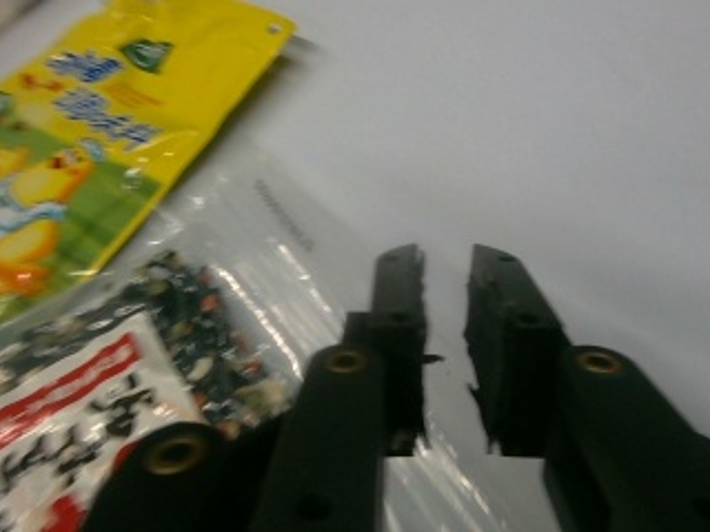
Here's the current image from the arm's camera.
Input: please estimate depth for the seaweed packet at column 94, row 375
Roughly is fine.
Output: The seaweed packet at column 94, row 375 sits about 17 centimeters away.
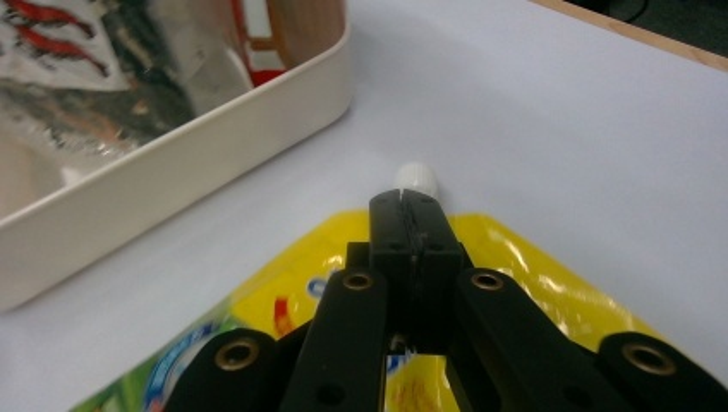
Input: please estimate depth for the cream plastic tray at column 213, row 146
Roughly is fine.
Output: The cream plastic tray at column 213, row 146 sits about 17 centimeters away.
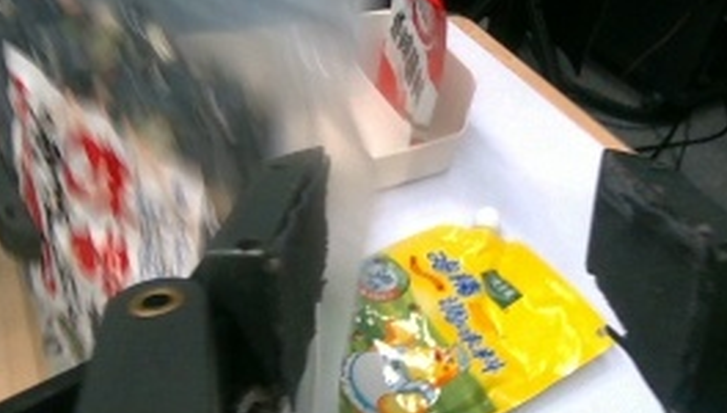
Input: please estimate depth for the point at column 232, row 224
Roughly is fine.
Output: The point at column 232, row 224 sits about 8 centimeters away.
